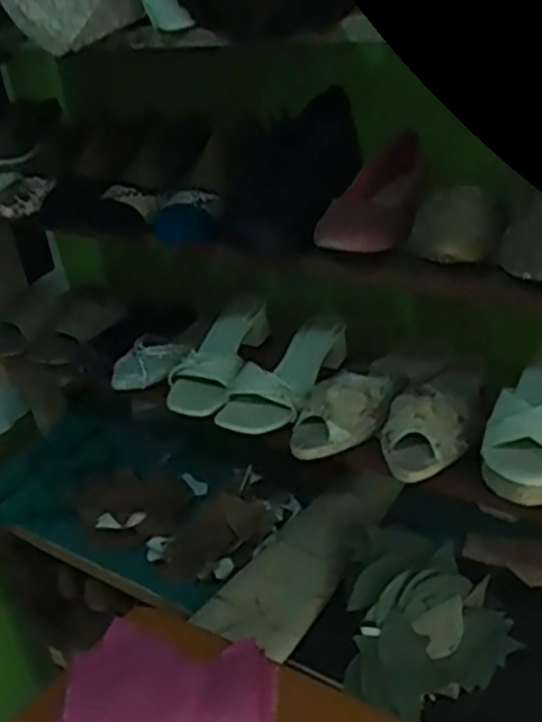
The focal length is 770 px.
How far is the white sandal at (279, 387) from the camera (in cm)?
95.9
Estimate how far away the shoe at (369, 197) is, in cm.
79.6
